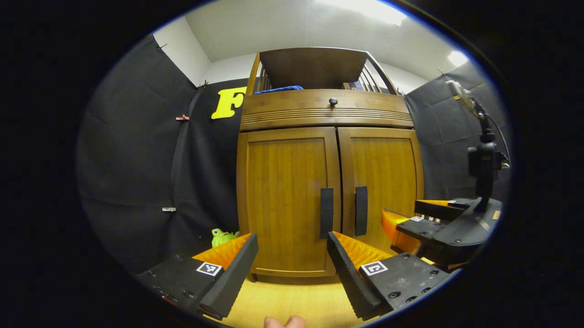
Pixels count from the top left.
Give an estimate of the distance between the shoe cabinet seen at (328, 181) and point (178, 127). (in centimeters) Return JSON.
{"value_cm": 108}
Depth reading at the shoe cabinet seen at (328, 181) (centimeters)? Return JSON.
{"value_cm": 37}
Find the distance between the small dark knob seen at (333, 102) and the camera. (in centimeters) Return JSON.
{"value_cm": 38}
